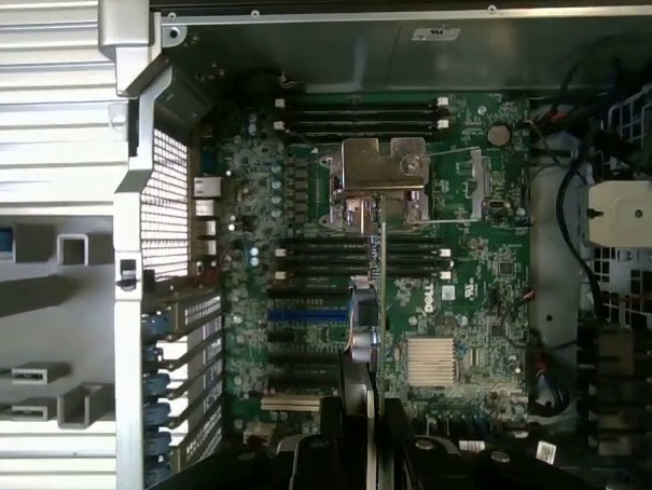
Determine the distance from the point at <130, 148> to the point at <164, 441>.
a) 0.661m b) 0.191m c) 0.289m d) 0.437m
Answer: b
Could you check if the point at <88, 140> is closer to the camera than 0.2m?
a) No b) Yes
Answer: a
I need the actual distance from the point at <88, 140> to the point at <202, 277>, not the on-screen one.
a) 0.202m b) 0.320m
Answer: a
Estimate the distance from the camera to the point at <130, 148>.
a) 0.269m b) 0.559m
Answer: a
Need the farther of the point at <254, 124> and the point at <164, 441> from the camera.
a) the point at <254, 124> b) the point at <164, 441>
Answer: a
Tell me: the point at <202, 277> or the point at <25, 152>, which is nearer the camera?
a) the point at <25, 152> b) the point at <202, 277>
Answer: b
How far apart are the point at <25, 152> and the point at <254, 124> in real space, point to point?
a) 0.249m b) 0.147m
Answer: a
